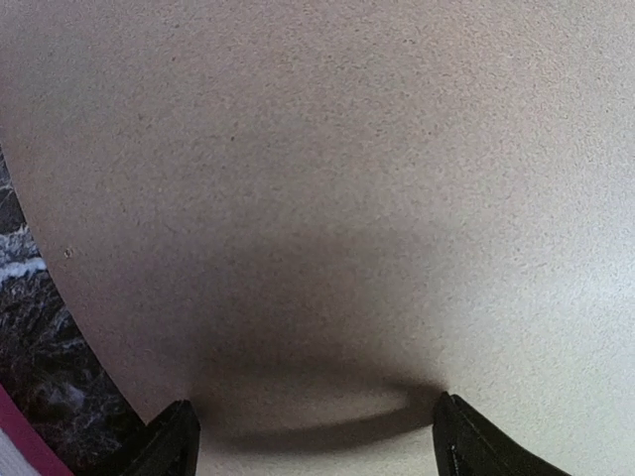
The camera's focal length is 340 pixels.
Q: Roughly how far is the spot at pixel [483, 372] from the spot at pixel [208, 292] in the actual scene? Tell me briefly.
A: Around 8.5 centimetres.
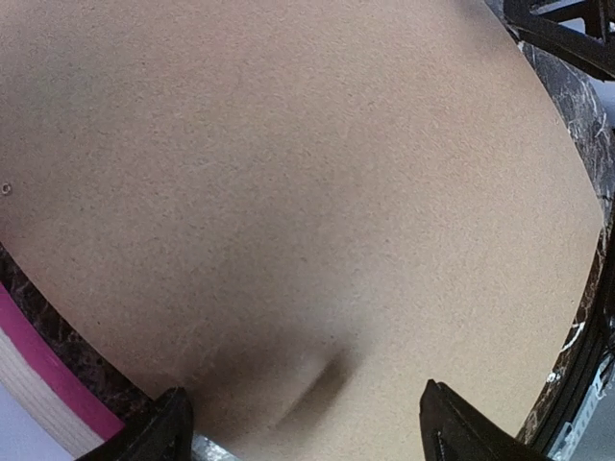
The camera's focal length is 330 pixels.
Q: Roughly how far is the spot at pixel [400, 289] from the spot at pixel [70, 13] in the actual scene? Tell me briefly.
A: Around 18.1 centimetres.
